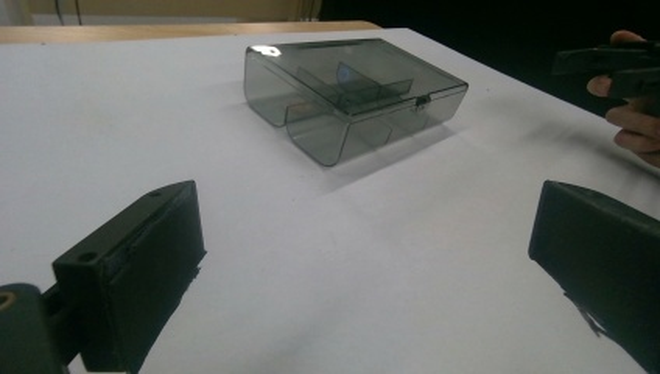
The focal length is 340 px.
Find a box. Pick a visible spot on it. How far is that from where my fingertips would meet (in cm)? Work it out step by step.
Where the fingertips would meet: pixel (360, 193), depth ≈ 11.2 cm
Box: pixel (360, 111), depth ≈ 23.3 cm
Forward = object depth − fingertip depth = 23.3 − 11.2 = 12.1 cm
Right of the fingertips ≈ 1.1 cm
Down from the fingertips ≈ -5.4 cm
Straight-line distance = √(forward² + right² + down²) = √(12.1² + 1.1² + (-5.4)²) = 13.3 cm
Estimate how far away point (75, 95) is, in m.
0.260
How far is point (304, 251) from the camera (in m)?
0.194
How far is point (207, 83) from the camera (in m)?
0.323
